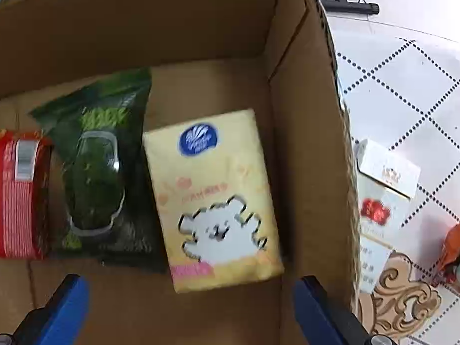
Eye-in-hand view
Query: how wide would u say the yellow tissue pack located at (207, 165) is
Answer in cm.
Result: 6 cm.
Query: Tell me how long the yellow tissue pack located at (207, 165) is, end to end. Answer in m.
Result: 0.09 m.
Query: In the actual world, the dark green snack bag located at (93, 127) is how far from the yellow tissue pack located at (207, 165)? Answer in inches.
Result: 3 in.
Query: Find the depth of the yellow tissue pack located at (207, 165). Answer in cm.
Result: 16 cm.
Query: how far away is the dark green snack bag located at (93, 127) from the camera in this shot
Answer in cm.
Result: 17 cm.
